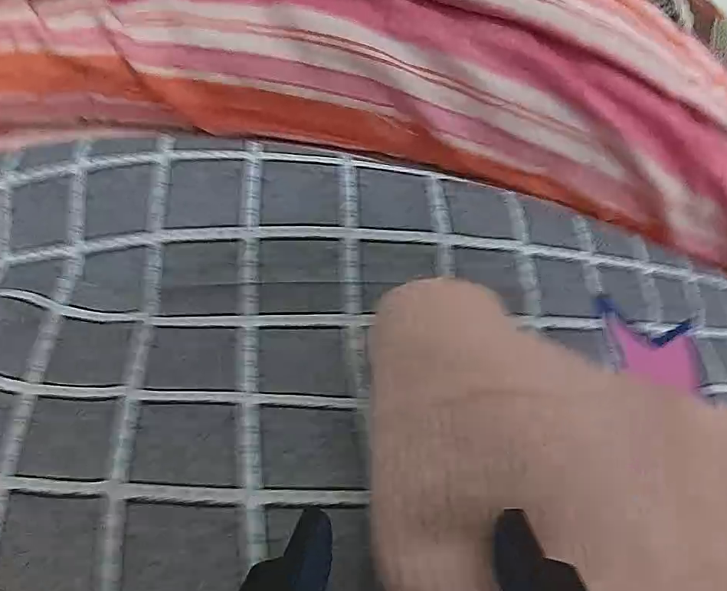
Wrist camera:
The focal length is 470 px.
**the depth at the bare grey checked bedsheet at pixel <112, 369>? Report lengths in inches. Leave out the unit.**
5.9

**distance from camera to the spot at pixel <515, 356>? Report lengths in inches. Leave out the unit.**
5.6

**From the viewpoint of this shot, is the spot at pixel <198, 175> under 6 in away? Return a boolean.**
False

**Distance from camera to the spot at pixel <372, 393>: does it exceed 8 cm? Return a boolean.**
True

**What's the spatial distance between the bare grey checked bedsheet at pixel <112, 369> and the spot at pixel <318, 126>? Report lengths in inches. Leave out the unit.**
6.9

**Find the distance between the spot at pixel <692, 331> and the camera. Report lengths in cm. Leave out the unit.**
22.6

